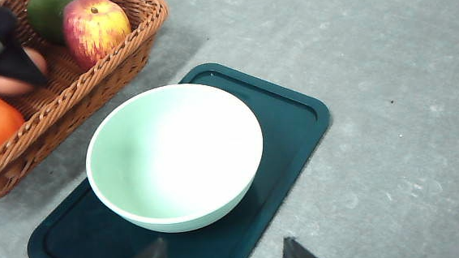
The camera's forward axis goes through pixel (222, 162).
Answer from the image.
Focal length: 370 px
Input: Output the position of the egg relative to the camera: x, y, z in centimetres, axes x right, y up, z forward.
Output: -22.2, 7.7, 37.3
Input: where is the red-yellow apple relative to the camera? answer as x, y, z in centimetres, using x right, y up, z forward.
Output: -12.4, 13.6, 36.0
